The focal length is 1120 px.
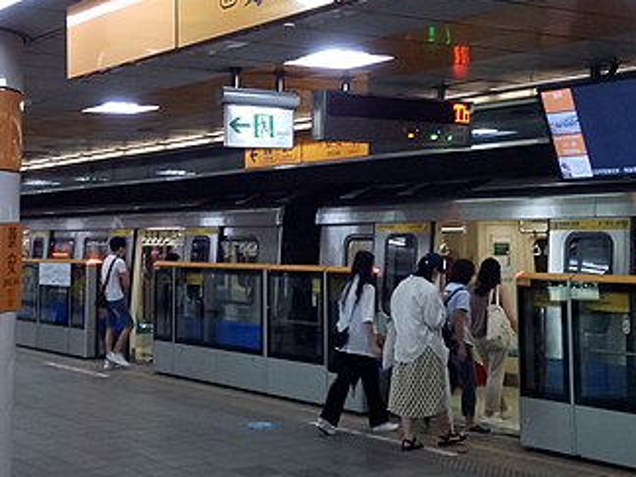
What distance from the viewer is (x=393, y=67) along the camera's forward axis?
379 inches

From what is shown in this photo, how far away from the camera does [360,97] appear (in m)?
9.80

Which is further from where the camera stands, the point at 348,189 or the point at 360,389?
the point at 348,189

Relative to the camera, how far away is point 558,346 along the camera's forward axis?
9.87 meters

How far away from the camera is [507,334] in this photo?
1180 centimetres

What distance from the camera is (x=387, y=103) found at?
10054mm

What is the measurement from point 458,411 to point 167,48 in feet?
25.0

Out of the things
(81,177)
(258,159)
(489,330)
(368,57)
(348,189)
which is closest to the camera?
(368,57)

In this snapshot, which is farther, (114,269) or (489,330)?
(114,269)

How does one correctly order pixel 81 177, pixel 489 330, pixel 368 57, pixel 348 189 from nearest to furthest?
pixel 368 57
pixel 489 330
pixel 348 189
pixel 81 177

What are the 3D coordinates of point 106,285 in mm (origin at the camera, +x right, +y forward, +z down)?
(-3032, 16090, 665)

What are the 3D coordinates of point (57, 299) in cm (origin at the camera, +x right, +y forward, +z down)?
(-438, 1886, 101)

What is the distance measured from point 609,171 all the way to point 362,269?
2508mm

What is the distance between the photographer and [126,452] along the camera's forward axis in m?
9.68

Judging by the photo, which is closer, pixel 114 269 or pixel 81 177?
pixel 114 269

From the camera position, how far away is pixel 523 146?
13.5m

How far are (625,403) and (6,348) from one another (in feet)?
16.0

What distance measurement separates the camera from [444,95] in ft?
38.7

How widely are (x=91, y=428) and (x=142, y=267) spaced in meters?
9.78

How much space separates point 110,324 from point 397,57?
9.14 meters

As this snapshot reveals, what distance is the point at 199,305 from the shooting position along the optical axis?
48.6 feet

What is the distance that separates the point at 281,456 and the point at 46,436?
230 centimetres

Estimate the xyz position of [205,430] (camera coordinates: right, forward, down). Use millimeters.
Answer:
(-1088, 10904, 1818)
